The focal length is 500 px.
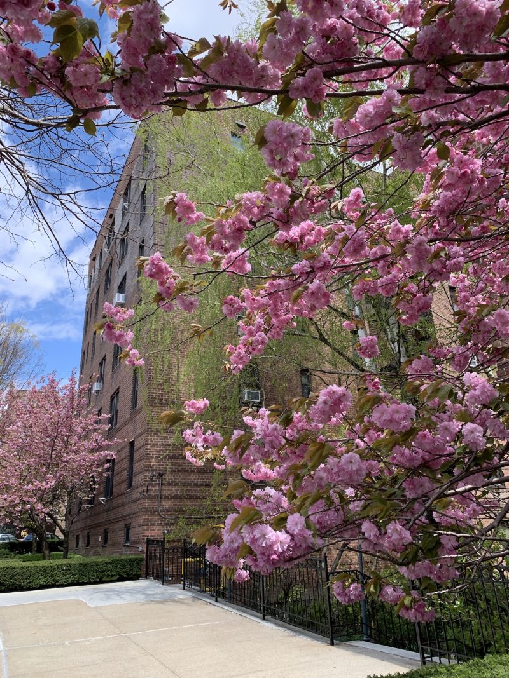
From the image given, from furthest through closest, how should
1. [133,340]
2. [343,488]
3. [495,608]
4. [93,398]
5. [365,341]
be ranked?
[93,398]
[133,340]
[495,608]
[365,341]
[343,488]

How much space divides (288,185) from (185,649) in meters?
5.85

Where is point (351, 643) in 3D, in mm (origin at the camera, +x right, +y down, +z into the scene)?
(1260, 3957, 6508)

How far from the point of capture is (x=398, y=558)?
2770 millimetres

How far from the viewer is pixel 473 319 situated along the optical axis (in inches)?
146

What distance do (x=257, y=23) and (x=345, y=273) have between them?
7986 millimetres

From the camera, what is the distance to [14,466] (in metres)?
17.7

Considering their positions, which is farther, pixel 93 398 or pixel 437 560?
pixel 93 398

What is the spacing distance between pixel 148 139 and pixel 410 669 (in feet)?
36.1

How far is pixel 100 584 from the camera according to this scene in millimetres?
13391

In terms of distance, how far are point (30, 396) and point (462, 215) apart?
63.7ft

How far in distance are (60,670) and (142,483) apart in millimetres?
8331

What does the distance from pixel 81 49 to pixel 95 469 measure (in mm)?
17911

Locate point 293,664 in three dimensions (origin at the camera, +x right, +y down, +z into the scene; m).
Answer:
(0.43, 3.60, 5.53)

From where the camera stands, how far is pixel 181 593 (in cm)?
1087

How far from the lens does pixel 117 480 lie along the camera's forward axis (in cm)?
1714

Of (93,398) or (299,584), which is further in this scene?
(93,398)

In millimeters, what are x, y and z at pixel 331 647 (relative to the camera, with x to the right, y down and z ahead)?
(955, 3851, 6242)

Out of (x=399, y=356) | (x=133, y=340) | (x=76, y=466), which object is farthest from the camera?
(x=76, y=466)

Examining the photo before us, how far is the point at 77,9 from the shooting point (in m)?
2.12

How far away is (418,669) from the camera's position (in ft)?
13.6

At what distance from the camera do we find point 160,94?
2264mm

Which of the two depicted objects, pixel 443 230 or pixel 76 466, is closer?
pixel 443 230
